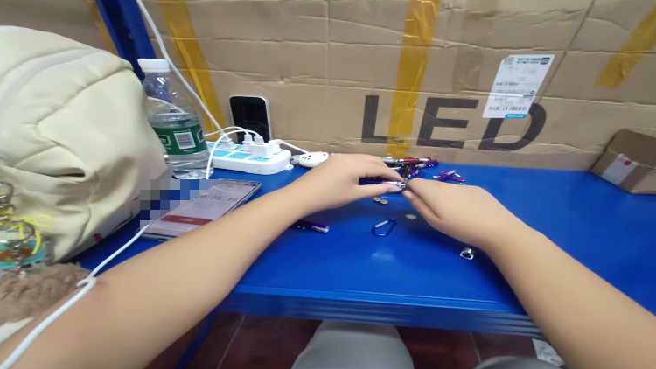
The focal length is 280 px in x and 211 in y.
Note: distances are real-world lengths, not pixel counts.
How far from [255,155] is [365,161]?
259mm

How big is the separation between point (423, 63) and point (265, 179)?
1.207 feet

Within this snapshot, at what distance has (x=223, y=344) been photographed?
92.2 centimetres

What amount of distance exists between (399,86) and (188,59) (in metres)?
0.367

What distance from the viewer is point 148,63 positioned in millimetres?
367

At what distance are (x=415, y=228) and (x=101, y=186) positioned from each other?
321 mm

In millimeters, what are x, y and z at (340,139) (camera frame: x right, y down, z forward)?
(27, -121, 560)

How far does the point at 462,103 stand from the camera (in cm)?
47.6

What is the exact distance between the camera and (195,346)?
2.710 feet

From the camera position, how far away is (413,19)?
39.9cm

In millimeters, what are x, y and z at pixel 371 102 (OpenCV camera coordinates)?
(81, -198, 498)

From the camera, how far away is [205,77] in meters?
0.507

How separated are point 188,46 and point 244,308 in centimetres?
52.6

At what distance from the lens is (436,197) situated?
287 millimetres

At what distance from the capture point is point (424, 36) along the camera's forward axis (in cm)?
41.1

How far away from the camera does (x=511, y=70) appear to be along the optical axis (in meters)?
0.425

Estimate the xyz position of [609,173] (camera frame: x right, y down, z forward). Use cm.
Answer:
(52.5, -2.8, 47.7)

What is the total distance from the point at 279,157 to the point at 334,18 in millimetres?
298
